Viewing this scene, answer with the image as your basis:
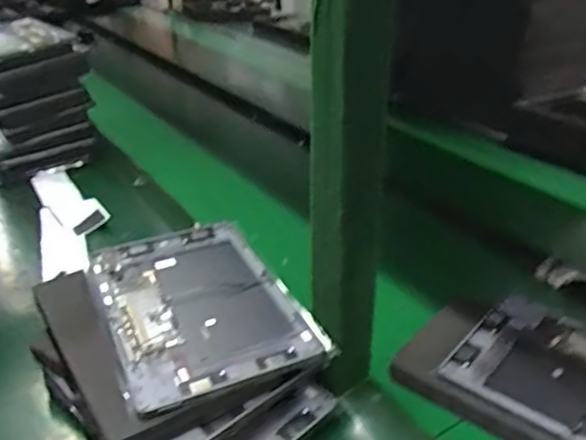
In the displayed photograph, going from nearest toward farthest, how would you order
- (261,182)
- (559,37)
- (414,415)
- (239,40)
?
(414,415), (559,37), (261,182), (239,40)

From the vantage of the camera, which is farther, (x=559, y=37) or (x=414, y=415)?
(x=559, y=37)

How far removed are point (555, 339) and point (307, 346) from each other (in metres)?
0.269

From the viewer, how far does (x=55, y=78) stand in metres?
0.940

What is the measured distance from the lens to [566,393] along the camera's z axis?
0.558 meters

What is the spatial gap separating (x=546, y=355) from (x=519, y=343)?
27 millimetres

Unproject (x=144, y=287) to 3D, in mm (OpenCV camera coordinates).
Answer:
(-151, 68, 604)

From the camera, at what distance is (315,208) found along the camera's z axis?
476 mm

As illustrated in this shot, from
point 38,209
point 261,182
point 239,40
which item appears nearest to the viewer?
point 38,209

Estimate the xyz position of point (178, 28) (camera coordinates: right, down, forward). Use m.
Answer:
(-0.405, -0.678, 2.116)

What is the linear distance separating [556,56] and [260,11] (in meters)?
1.266

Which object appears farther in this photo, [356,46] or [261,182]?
[261,182]

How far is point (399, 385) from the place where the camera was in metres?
0.588

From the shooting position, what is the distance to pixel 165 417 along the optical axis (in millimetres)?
466

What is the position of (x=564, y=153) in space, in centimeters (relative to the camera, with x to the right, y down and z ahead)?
(48.2, -11.8, 106.0)

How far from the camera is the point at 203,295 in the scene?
0.596 m

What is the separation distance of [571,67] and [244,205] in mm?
726

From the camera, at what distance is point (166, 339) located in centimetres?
53.7

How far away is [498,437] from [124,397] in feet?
1.073

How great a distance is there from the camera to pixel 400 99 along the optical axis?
1.357 m

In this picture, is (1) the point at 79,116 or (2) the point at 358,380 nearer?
(2) the point at 358,380

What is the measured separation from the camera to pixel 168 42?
217.5 centimetres

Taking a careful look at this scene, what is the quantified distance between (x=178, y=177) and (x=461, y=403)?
970 mm
